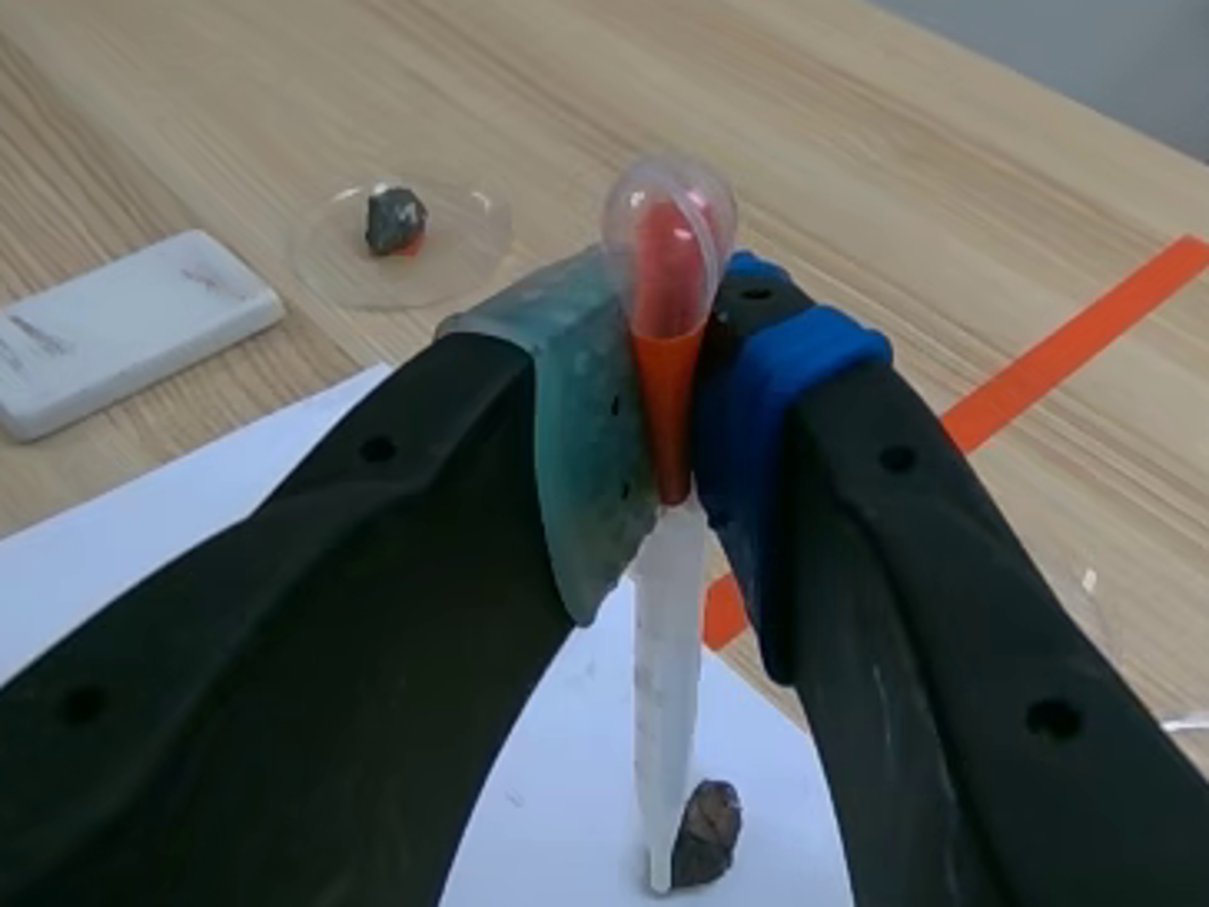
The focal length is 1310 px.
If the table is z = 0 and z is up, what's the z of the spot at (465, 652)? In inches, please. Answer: Measured up from the table, the spot at (465, 652) is at 10.5 inches.
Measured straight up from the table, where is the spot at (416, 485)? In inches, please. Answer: Measured up from the table, the spot at (416, 485) is at 11.0 inches.
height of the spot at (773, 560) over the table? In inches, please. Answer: Measured up from the table, the spot at (773, 560) is at 10.4 inches.
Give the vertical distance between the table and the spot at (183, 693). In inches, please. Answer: Relative to the table, the height of the spot at (183, 693) is 11.2 inches.
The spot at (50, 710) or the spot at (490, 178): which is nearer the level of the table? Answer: The one that's lower is the spot at (490, 178).
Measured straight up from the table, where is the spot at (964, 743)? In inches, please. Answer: Relative to the table, the height of the spot at (964, 743) is 11.3 inches.
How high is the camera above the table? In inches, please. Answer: The lens's height over the table is 13.5 inches.
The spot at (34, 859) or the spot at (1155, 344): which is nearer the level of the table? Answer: The one that's lower is the spot at (1155, 344).
